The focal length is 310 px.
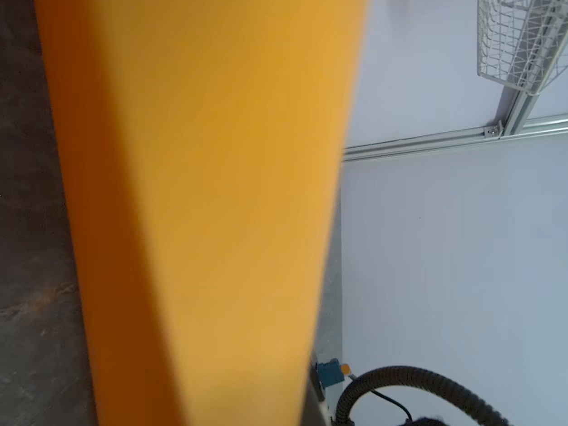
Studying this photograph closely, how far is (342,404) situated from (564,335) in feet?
2.255

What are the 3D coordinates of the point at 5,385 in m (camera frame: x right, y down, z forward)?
(-0.133, 0.077, 0.141)

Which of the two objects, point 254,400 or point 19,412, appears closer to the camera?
point 254,400

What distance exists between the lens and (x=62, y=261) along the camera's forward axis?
0.543 feet

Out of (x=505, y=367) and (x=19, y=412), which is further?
(x=505, y=367)

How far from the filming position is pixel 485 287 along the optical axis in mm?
720

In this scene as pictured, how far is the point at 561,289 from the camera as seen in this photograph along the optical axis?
0.673 metres

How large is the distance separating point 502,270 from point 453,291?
0.353ft

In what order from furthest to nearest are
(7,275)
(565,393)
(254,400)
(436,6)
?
(565,393)
(436,6)
(7,275)
(254,400)

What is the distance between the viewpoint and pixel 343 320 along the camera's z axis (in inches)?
31.56

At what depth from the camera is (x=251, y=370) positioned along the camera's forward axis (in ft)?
0.240

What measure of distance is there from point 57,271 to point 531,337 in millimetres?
845

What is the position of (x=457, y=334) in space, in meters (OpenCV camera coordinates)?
(0.387, 0.254, 0.725)

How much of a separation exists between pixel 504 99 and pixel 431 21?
294 millimetres

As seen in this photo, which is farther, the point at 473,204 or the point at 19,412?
the point at 473,204

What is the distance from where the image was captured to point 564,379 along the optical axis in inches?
25.60

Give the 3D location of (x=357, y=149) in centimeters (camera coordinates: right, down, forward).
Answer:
(20.1, -16.6, 86.0)

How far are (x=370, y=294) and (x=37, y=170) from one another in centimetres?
75.9

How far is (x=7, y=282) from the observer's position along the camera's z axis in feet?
0.466

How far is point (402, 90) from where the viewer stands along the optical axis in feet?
2.093

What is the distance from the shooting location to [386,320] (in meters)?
0.776

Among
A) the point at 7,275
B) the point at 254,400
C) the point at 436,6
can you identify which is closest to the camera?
the point at 254,400

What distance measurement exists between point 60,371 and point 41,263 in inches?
2.23
